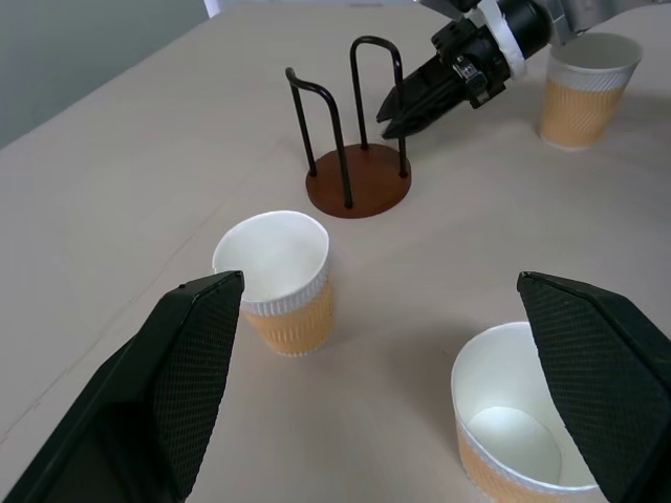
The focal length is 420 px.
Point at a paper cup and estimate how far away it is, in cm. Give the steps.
Position in the image: (583, 89)
Opposite edges: (547, 69), (617, 104)
Size in pixels = sqrt((617 - 547)**2 + (104 - 69)**2) = 78 px
Physical size ~ 6.7 cm
Distance = focal length * physical size / size in pixels = 420 * 6.7 / 78 = 36.1 cm
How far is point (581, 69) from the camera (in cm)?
33.5
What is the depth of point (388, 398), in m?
0.270
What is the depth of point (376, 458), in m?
0.248
